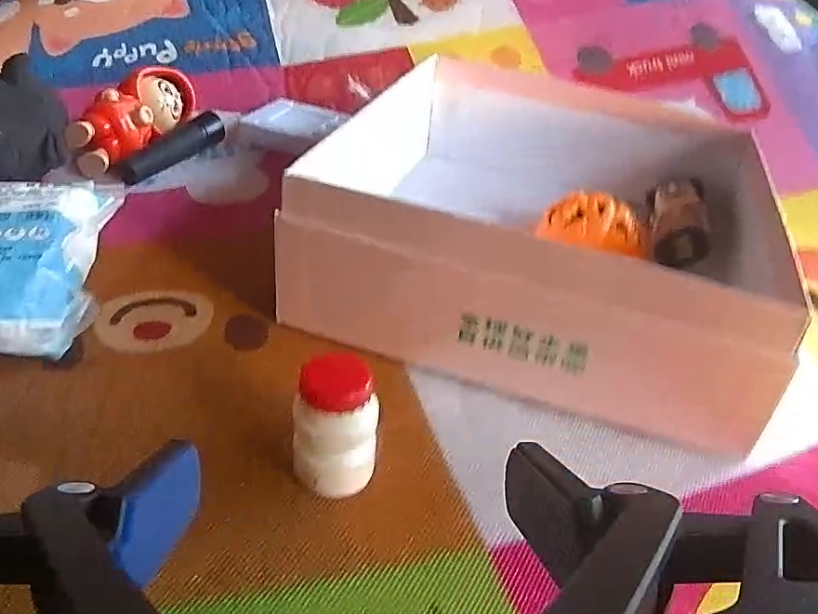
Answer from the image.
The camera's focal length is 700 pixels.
> If the arms must not cross, with one working from the image's left and the other from its right, which object goes to the left arm, the brown toy or the black cylinder seen at <174, 145>?
the black cylinder
> Which of the brown toy or the red cap seen at <336, 380> does not have the other one to its left, from the camera's view?
the red cap
> If a reach ended at the red cap seen at <336, 380> instead of the orange ball, which way must the arm go to fix it, right or left?
right
> Looking from the camera, on which side of the black cylinder seen at <174, 145> would you fail to find the orange ball, right or left?
left
> Moving the small grey box seen at <285, 122> away from the photo's centre by pushing: which side is the pusher on, left or right?
right
